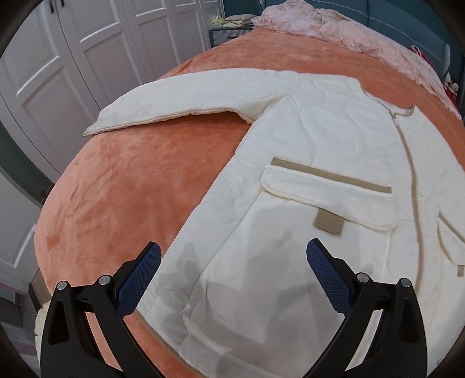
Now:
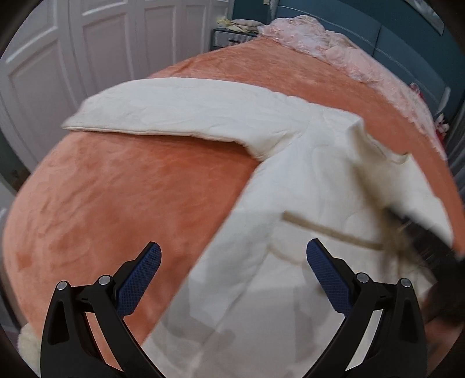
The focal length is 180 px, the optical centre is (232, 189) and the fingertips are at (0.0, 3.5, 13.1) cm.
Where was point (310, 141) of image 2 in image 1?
[298, 100]
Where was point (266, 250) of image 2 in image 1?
[258, 191]
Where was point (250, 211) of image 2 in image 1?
[241, 160]
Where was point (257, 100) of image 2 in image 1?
[247, 78]
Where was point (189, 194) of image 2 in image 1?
[192, 159]
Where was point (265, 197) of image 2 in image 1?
[254, 148]
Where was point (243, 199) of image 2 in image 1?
[236, 153]
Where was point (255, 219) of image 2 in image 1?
[246, 167]
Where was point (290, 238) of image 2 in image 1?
[281, 181]
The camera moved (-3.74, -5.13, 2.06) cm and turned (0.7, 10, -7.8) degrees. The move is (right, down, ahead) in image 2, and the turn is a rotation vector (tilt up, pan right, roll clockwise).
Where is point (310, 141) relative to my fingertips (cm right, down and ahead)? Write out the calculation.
Same point in image 1: (298, 100)
Lens distortion: too large to triangulate
Depth ≈ 24.0 cm
Right of the camera ≈ 11.5 cm
Down from the camera ≈ -7.1 cm
Offset = (right, down, depth) − fingertips = (11.5, -7.1, 24.0) − (0.0, 3.5, 13.1) = (11.5, -10.6, 10.9) cm
Would the fingertips close on that exact spot? no
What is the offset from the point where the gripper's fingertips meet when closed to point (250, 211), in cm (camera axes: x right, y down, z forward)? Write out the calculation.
Same point in image 1: (241, 160)
Lens distortion: small
With the camera's turn undone = (241, 160) rotated by (-0.7, -10, 7.8) degrees = (213, 161)
Parallax in y = 161 − 211 = -50 px
Pixels from centre = 161 − 189 = -28 px
Depth = (focal length × move down − pixels from centre × move ahead) ÷ parallax = (180 × (-5.13) − (-28) × 2.06) ÷ (-50) = (-923.4 − (-57.68)) ÷ (-50) = -865.72 ÷ (-50) = 17.3 cm
Right of the camera = (x − centre x) × depth ÷ focal length = (250 − 232) × 17.3 ÷ 180 = 1.7 cm
Down from the camera = (y − centre y) × depth ÷ focal length = (211 − 189) × 17.3 ÷ 180 = 2.1 cm
Offset = (right, down, depth) − fingertips = (1.7, 2.1, 17.3) − (0.0, 3.5, 13.1) = (1.7, -1.4, 4.2) cm
Would the fingertips close on that exact spot? no
